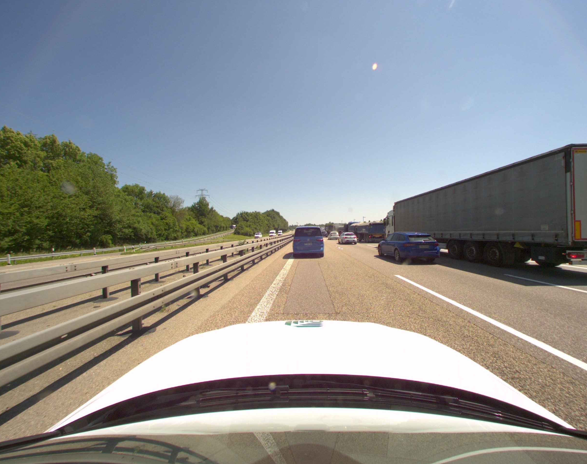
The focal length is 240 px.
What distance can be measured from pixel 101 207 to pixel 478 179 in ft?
177

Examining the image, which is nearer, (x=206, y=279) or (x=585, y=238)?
(x=206, y=279)

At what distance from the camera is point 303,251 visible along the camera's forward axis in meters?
13.4

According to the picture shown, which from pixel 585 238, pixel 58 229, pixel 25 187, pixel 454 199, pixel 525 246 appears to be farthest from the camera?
pixel 58 229

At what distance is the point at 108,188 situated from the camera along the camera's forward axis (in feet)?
134

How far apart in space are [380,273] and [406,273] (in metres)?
0.86

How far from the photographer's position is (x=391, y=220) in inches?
830

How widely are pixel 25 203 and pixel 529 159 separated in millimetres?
47806

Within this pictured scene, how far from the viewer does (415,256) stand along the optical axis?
399 inches

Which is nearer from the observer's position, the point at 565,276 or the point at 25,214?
the point at 565,276

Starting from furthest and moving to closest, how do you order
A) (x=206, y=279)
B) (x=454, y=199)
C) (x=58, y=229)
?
(x=58, y=229)
(x=454, y=199)
(x=206, y=279)

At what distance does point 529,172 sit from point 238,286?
33.9 feet

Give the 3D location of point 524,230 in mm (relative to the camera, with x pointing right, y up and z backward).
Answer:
(8146, 55, -8016)

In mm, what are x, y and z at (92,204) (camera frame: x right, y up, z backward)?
(-31112, 4223, -37580)

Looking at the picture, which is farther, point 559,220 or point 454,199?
point 454,199

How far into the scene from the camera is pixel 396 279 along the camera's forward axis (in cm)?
712

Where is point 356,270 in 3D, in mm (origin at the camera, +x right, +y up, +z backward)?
(2446, -1470, -9069)

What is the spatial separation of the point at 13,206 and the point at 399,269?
4014 cm

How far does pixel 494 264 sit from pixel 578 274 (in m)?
2.30

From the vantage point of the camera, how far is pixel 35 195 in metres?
29.0

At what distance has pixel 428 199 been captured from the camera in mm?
14530

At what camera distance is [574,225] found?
6.52m

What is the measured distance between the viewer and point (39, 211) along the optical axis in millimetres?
31127
